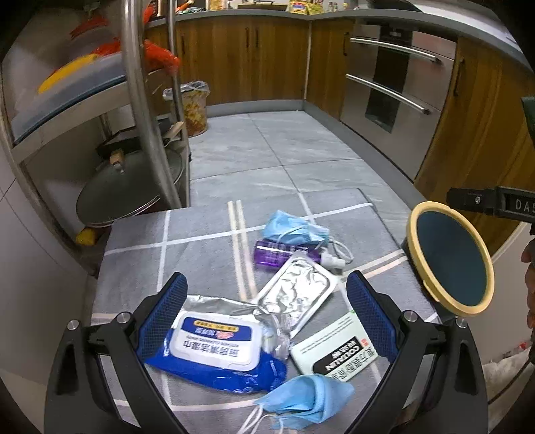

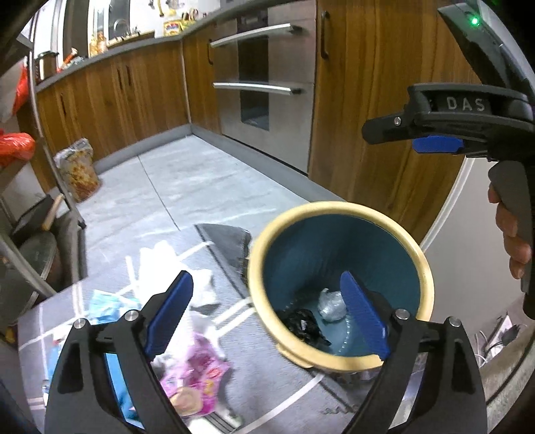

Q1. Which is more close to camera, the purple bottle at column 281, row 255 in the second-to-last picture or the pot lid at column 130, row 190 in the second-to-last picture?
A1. the purple bottle

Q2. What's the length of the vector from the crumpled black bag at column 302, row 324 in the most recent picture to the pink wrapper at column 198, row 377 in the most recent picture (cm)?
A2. 27.1 cm

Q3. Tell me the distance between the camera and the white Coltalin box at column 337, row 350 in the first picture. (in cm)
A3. 18.3 cm

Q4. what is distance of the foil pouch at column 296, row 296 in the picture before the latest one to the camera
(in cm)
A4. 23.0 cm

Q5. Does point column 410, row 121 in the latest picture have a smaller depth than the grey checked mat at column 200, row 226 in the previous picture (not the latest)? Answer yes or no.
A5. yes

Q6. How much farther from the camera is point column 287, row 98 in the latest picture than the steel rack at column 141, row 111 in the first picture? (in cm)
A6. 34.5 cm

